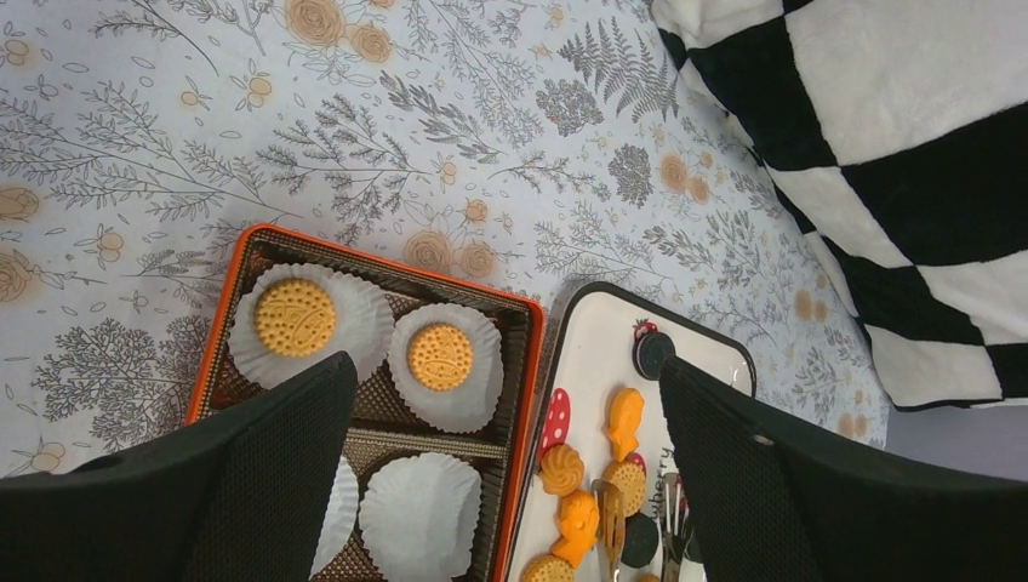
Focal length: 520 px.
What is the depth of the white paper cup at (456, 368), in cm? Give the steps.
True size: about 8.5 cm
Endpoints: (389, 368), (502, 368)
Size in pixels = 502 - 389 = 113 px
Depth = focal length * true size / size in pixels = 520 * 8.5 / 113 = 39.1 cm
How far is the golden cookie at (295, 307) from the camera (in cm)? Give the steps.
True size: about 4.7 cm
Endpoints: (295, 279), (295, 355)
Size in pixels = 355 - 279 = 76 px
Depth = focal length * true size / size in pixels = 520 * 4.7 / 76 = 32.2 cm
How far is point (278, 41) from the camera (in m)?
0.344
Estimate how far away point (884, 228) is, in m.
0.521
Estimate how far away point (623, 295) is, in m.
0.470
